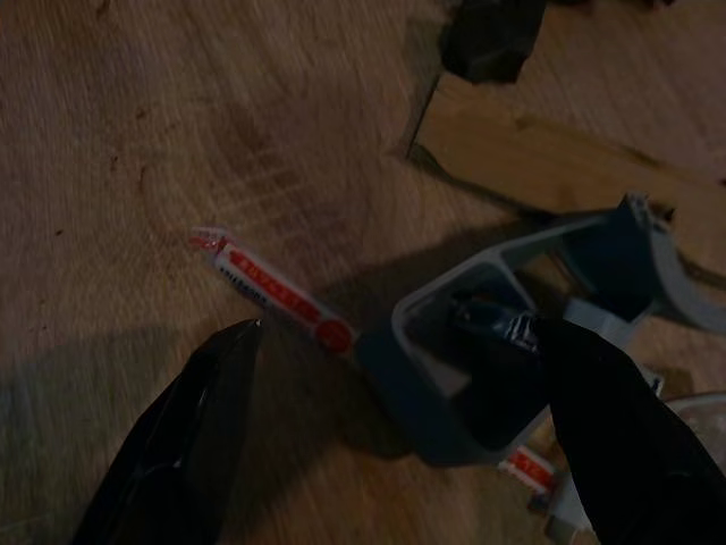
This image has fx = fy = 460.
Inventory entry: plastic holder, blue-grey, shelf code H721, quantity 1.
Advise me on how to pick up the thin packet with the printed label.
Grip it gently around the middle.
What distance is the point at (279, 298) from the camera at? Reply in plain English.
14.6 centimetres from the camera.
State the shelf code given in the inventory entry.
H721
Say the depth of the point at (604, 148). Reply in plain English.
The point at (604, 148) sits about 18.0 centimetres away.
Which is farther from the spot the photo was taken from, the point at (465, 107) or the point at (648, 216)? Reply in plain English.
The point at (465, 107) is the more distant one.
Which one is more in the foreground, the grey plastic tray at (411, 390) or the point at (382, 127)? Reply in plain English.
Going with the grey plastic tray at (411, 390).
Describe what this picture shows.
A dim view of a wooden surface with a blue-grey plastic piece, a slim red-and-white packet, a strip of wood and other small items, with dark gripper fingers in the foreground.
